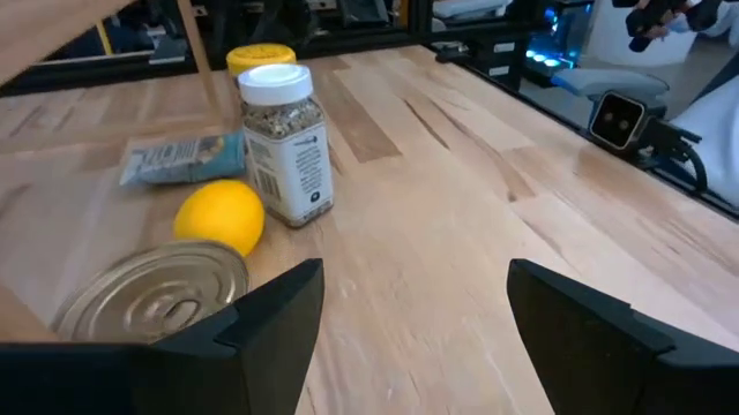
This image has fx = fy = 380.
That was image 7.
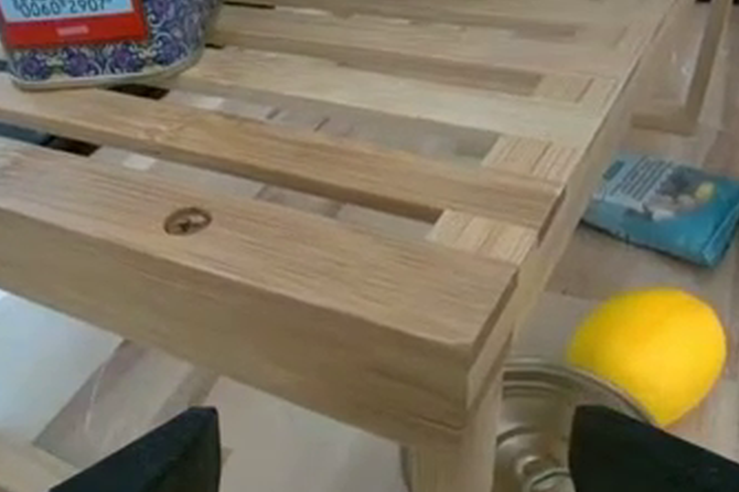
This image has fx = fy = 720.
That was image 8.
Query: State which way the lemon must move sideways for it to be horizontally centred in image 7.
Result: Right.
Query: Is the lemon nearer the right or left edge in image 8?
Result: Right.
